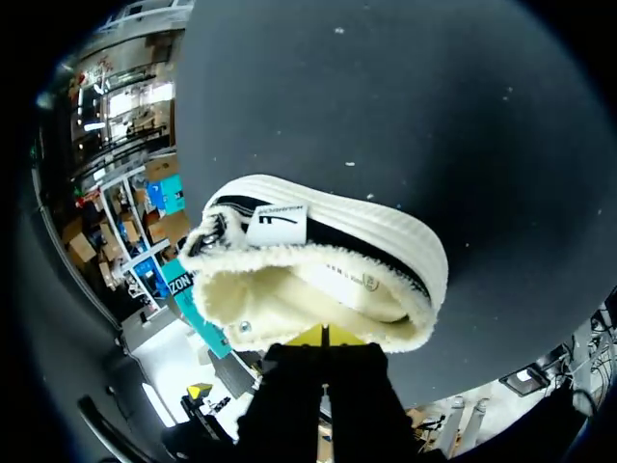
Need depth of pixel (228, 148) from the camera. (Unit: m) Leave out the unit.
0.202

What's the 3D distance pixel (198, 218) to pixel (168, 340)? (Unit: m) Leave out the unit.
3.587

Report the depth value at pixel (168, 340). (Unit: m) Leave out the unit.
2.482

Would you say pixel (163, 284) or pixel (454, 210) is farther from the camera?
pixel (163, 284)

What's the range from the camera to pixel (198, 218)? (Unit: m) Leave out the unit.
0.415

Is pixel (153, 291) in excess of 1 m from the lens? (yes/no)
Yes.

What depth would a depth sensor at the camera report for pixel (474, 286)? (Unit: m) Leave out the unit.
0.100

